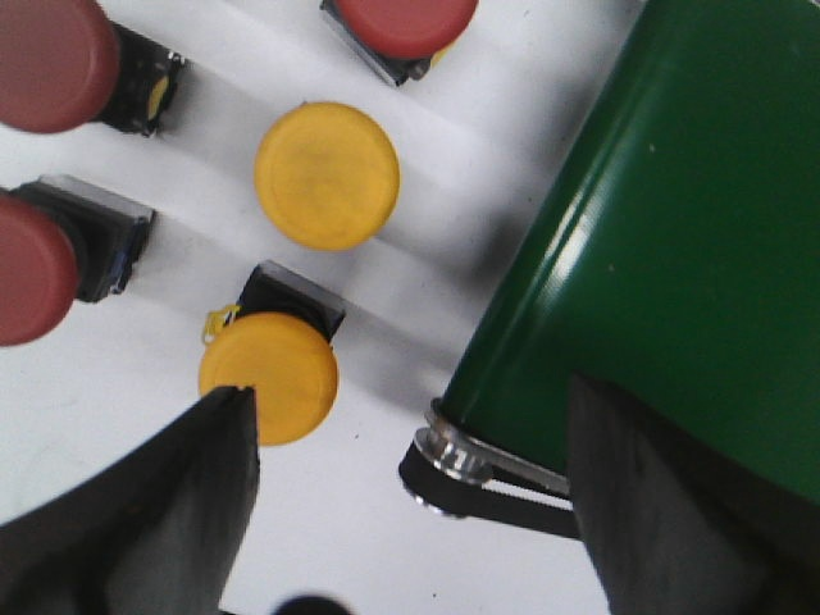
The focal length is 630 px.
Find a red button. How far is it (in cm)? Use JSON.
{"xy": [39, 263], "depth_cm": 16.0}
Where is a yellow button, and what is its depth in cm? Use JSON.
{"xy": [326, 176], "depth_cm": 16.5}
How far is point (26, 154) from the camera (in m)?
0.224
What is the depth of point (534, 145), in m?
0.244
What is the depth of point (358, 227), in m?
0.168
